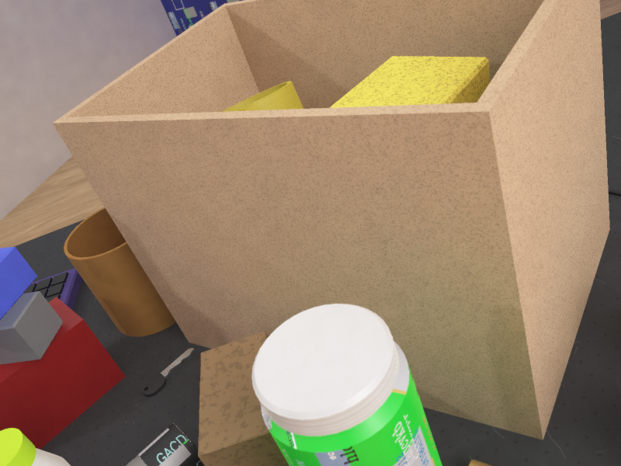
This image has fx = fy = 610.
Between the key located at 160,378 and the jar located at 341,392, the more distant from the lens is the key.
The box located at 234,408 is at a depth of 0.36 m.
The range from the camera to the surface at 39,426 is 0.48 m.
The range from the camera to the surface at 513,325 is 0.31 m.
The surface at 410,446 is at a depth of 0.26 m.
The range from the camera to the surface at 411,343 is 0.36 m.
